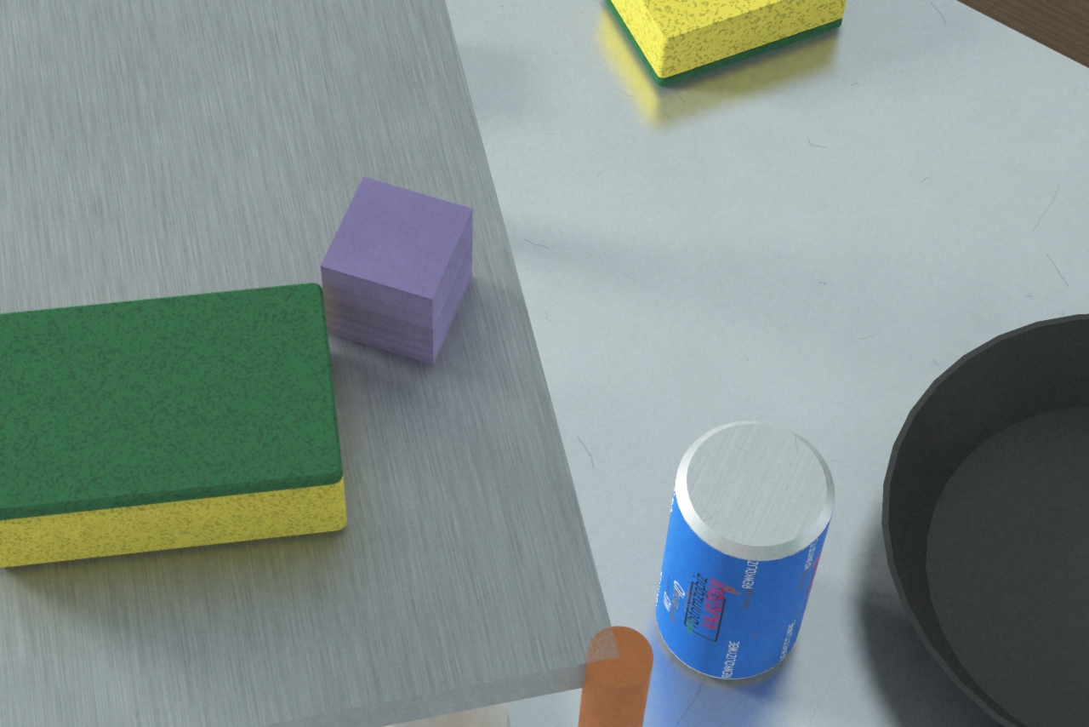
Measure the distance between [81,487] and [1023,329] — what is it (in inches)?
22.13

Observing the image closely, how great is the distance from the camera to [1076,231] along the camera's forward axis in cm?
116.7

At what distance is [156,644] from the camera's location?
0.661 m

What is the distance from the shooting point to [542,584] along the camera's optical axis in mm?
675

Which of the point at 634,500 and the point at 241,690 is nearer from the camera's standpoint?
the point at 241,690

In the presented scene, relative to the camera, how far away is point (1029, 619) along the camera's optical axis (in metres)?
1.042

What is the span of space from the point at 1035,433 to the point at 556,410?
0.230 m

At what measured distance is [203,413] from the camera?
663 millimetres

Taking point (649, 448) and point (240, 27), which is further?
point (649, 448)

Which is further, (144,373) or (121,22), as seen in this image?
(121,22)

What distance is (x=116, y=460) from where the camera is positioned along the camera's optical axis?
65.4cm

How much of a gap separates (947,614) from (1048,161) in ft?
0.909

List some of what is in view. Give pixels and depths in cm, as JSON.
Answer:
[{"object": "can", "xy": [742, 547], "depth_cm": 92.5}]

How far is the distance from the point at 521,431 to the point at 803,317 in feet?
1.484

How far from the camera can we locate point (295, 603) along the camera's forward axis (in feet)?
2.196

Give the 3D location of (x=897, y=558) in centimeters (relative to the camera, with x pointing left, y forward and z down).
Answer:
(-15.7, 101.7, 8.7)

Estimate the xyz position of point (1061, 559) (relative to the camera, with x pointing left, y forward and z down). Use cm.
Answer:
(-24.0, 105.9, 9.1)

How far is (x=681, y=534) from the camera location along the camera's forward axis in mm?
947
